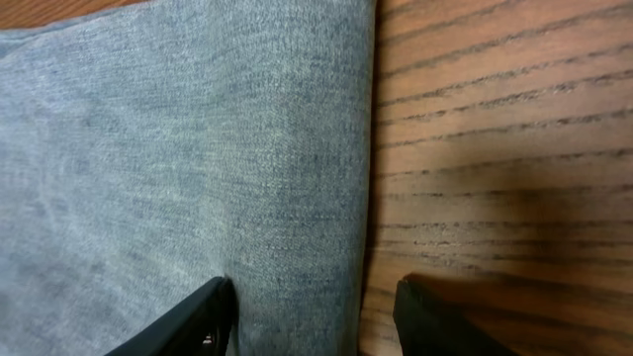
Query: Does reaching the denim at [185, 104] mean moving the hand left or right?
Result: Left
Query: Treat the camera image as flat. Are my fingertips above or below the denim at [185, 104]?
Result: Below
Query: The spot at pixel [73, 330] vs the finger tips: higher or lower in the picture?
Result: Lower
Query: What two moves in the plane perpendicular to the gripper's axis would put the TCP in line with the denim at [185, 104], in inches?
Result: Left: 2.0 inches / up: 1.7 inches
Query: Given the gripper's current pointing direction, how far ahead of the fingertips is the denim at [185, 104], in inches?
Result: 2.2 inches
